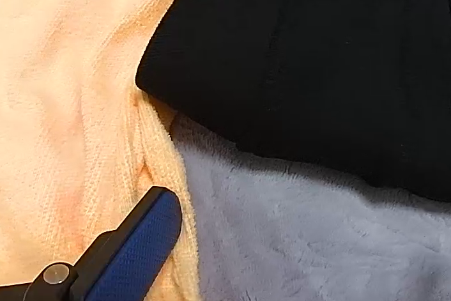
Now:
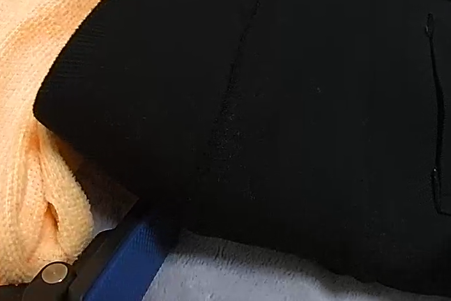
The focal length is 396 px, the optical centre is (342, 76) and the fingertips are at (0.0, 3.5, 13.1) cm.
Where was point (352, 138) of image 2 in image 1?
[377, 76]
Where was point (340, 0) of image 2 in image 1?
out of view
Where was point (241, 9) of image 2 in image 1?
out of view
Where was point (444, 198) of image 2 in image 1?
out of view
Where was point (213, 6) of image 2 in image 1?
out of view
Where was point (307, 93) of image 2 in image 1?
[337, 46]
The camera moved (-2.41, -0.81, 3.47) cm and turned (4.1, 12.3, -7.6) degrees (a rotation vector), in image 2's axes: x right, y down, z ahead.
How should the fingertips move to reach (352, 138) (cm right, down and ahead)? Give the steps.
In image 1: (377, 76)
Lens distortion: small
Without the rotation = (377, 76) rotated by (-4.1, -12.3, 7.6) degrees = (290, 103)
Disparity in x = 290 - 352 = -62 px
Pixels from centre = 290 - 342 = -52 px
Depth = (focal length * move right - pixels from centre * move ahead) / disparity = (396 * (-2.41) - (-52) * 3.47) / (-62) = (-954.36 - (-180.44)) / (-62) = -773.92 / (-62) = 12.5 cm
Right of the camera = (x - centre x) * depth / focal length = (352 - 342) * 12.5 / 396 = 0.3 cm
Down from the camera = (y - centre y) * depth / focal length = (138 - 76) * 12.5 / 396 = 2.0 cm
Offset = (right, down, depth) - fingertips = (0.3, 2.0, 12.5) - (0.0, 3.5, 13.1) = (0.3, -1.5, -0.6) cm
Would the fingertips close on that exact spot? maybe
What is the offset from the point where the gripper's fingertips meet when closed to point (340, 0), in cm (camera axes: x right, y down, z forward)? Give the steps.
In image 1: out of view, so can't triangulate
Depth ~ 15.6 cm
Right of the camera = (x - centre x) * depth / focal length = (340 - 342) * 15.6 / 396 = -0.1 cm
Down from the camera = (y - centre y) * depth / focal length = (0 - 76) * 15.6 / 396 = -3.0 cm
Offset = (right, down, depth) - fingertips = (-0.1, -3.0, 15.6) - (0.0, 3.5, 13.1) = (-0.1, -6.5, 2.5) cm
Would the fingertips close on that exact spot? no
